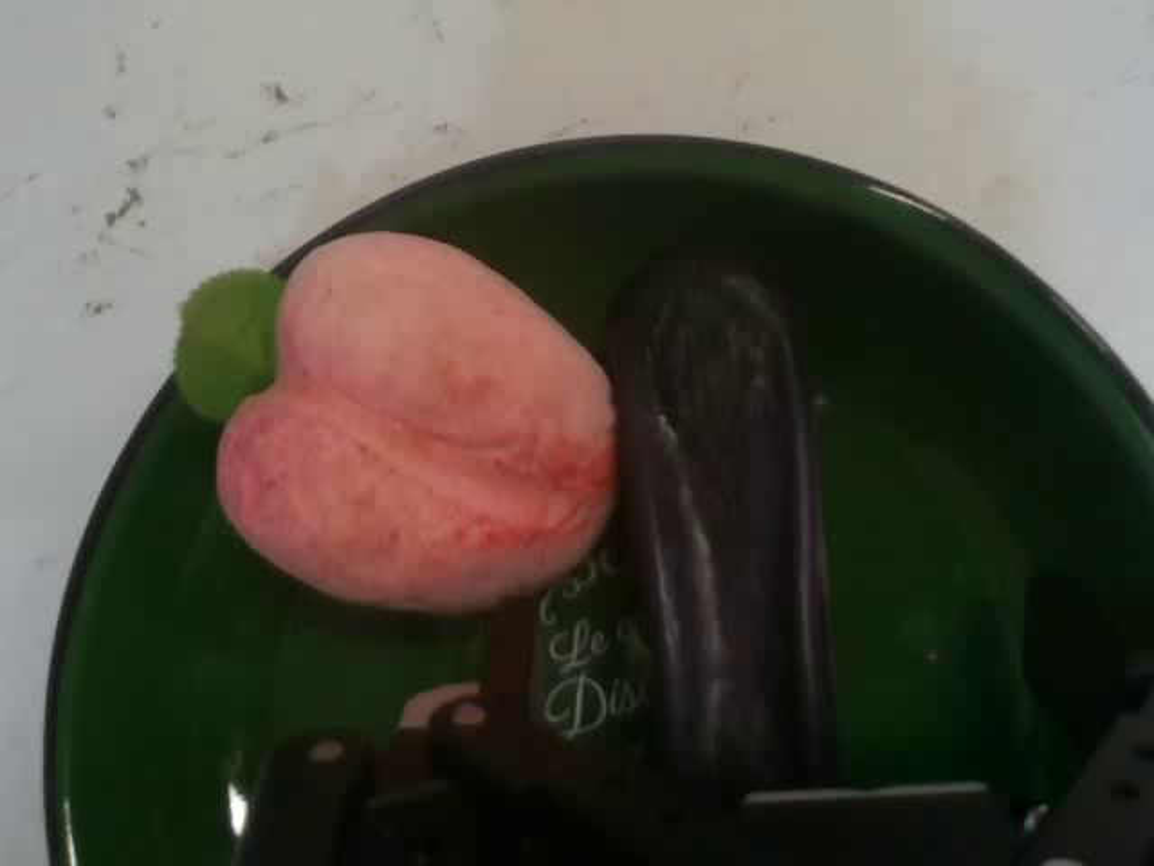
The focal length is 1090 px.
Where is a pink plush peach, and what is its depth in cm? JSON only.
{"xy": [419, 464], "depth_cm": 18.7}
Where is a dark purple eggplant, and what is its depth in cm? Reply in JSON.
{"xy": [711, 392], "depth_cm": 19.9}
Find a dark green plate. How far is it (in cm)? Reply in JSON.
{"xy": [987, 451], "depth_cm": 21.6}
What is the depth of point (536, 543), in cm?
19.2
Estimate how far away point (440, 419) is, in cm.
18.7
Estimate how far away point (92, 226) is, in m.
0.281
